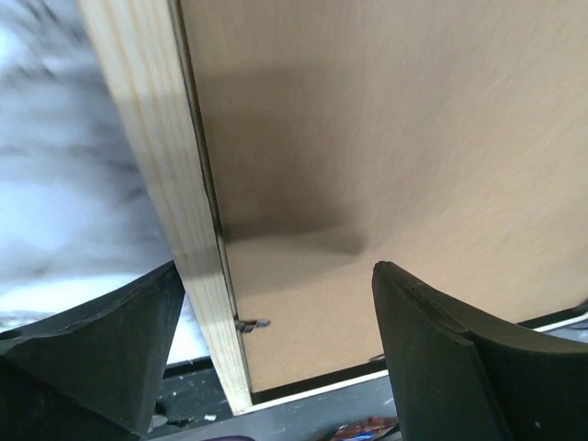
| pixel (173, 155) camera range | 9 centimeters |
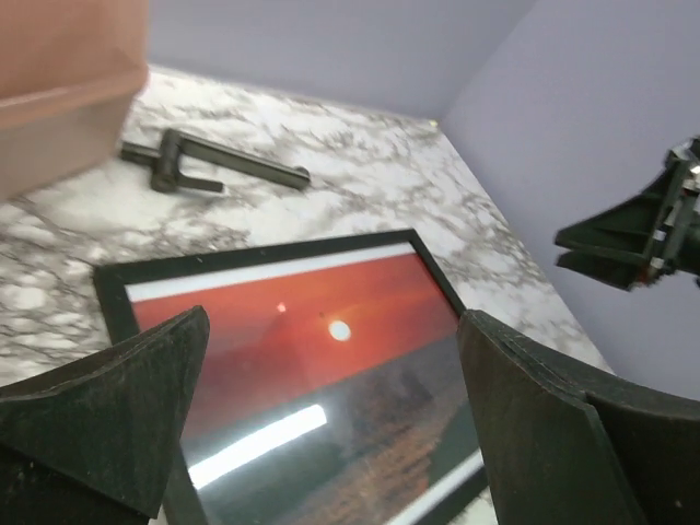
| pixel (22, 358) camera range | 32 centimeters |
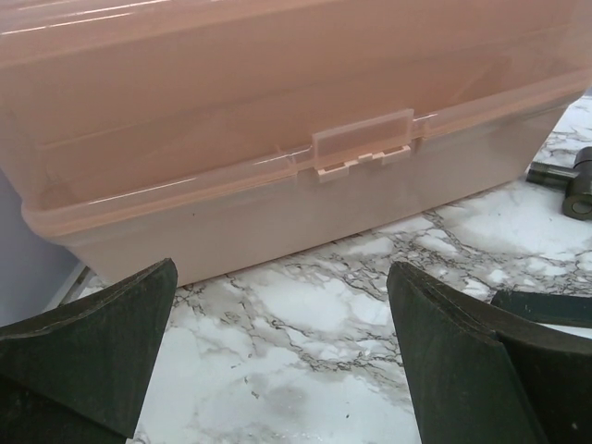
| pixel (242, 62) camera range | 19 centimeters |
